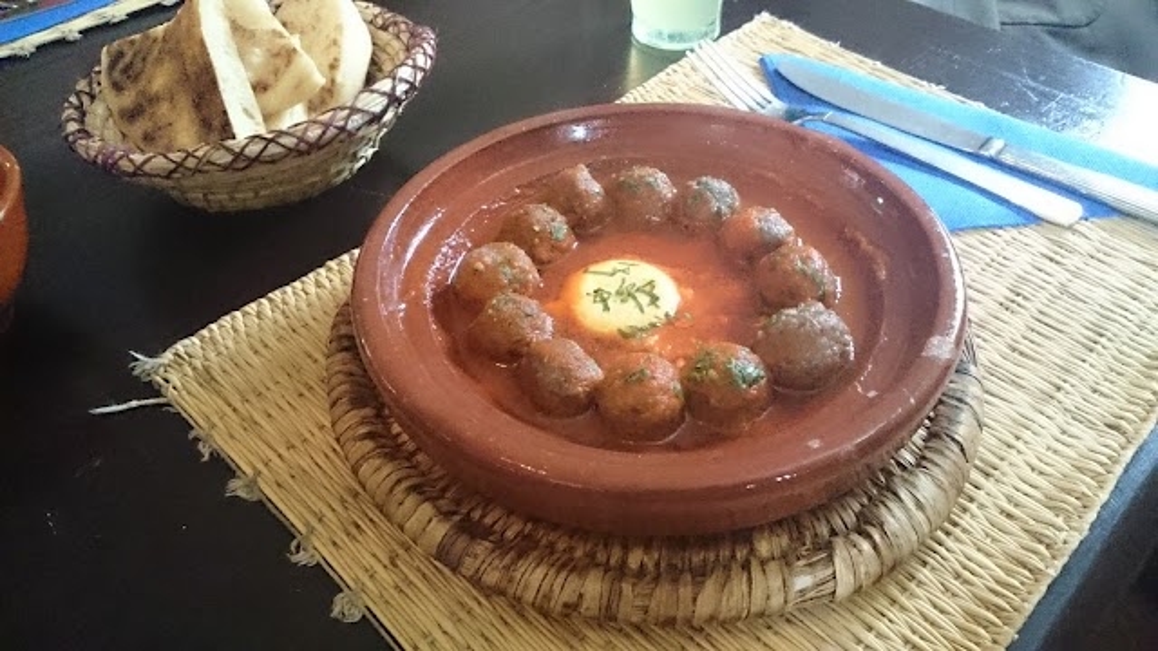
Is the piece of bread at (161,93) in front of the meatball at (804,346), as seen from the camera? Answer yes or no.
No
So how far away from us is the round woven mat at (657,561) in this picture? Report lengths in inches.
Approximately 21.5 in.
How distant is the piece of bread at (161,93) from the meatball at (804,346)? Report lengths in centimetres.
Looks like 34.9 cm.
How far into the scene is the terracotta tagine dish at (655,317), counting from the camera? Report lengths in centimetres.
Estimated at 63.2 cm.
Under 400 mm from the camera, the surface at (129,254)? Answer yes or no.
No
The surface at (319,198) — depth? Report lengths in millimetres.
Around 772 mm.
